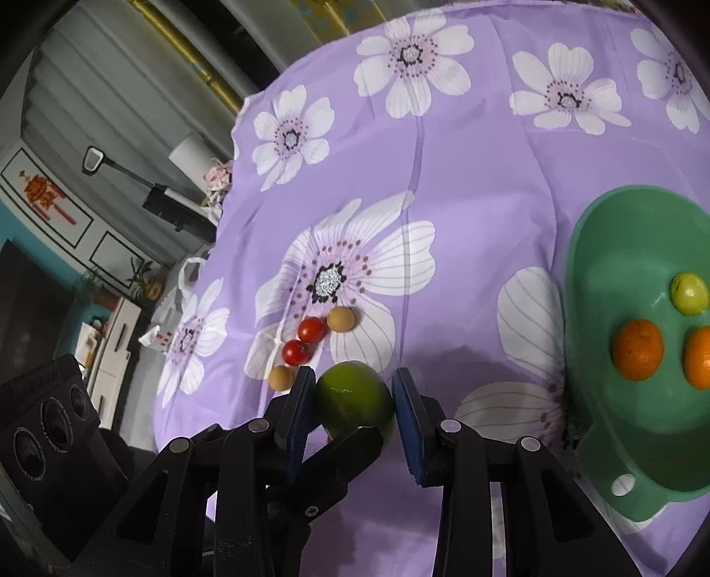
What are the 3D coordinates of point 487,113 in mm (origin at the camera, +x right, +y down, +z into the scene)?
(221, -317, 334)

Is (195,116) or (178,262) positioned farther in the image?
(178,262)

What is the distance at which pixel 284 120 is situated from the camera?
0.505m

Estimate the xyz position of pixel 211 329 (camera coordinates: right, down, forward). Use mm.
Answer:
(-226, 40, 391)

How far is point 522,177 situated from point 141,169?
72.23 inches

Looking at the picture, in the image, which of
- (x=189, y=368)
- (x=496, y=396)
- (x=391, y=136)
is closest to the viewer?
(x=496, y=396)

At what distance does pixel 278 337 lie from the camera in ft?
0.956

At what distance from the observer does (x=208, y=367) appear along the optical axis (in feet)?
1.169

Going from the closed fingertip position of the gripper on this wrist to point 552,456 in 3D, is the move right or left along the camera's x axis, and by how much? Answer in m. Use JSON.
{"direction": "right", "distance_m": 0.058}

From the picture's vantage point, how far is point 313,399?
112 millimetres

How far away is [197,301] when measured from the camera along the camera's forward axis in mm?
474

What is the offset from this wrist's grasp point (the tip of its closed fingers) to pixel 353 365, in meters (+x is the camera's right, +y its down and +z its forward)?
(-0.001, -0.011, -0.013)

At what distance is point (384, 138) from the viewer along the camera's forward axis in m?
0.419

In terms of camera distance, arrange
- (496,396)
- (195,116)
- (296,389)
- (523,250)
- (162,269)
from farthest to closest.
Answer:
(162,269) > (195,116) > (523,250) > (496,396) > (296,389)

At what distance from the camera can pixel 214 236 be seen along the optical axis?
1.321 metres

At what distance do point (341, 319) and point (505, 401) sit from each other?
0.161 meters

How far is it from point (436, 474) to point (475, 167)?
12.85 inches

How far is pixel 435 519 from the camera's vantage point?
0.423ft

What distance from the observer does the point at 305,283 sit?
318 millimetres

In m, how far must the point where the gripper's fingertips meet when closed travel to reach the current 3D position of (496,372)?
0.106

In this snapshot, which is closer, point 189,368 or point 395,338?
point 395,338

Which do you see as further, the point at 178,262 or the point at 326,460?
the point at 178,262

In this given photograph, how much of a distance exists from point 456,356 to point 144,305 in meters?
2.302

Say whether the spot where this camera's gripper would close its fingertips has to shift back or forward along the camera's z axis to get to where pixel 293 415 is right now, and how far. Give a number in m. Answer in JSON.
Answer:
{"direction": "back", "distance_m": 0.045}

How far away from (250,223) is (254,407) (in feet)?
1.224

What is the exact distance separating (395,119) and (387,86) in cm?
7.0

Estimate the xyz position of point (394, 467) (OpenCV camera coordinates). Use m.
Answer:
(0.030, 0.119, 0.175)
